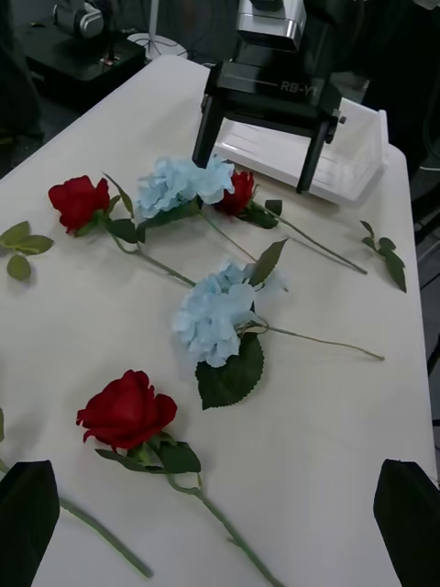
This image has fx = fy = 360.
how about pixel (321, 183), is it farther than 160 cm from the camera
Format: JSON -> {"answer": false}
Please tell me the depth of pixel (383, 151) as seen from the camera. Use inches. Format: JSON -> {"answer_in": 27.8}
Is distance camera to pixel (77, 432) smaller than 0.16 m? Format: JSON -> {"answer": false}
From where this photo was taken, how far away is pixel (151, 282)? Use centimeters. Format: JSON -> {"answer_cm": 51.5}
